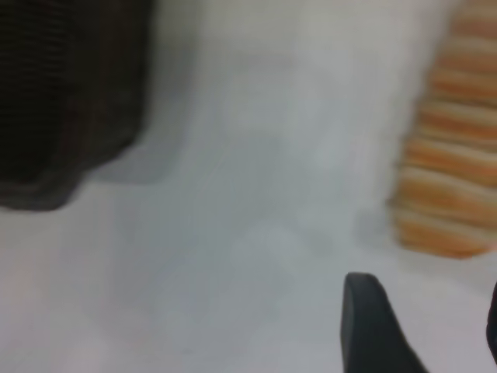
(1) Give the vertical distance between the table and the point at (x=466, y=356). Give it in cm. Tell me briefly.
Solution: It's 0.0 cm up.
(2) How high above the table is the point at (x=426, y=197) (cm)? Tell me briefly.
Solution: Its height is 4.1 cm.
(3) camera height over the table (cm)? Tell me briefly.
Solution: The camera is at 30.0 cm.
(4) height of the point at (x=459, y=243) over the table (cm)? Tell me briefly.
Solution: Its height is 3.8 cm.
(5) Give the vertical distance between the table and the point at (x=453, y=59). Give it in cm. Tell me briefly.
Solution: It's 4.1 cm up.
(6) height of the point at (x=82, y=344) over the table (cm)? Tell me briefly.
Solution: Its height is 0.0 cm.
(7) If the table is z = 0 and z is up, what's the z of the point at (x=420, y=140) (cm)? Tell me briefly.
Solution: It's 3.9 cm up.
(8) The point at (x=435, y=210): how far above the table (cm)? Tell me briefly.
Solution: Its height is 4.1 cm.
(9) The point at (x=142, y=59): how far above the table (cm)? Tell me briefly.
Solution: Its height is 1.7 cm.
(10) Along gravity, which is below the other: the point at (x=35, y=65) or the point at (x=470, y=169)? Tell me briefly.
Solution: It's the point at (x=35, y=65).
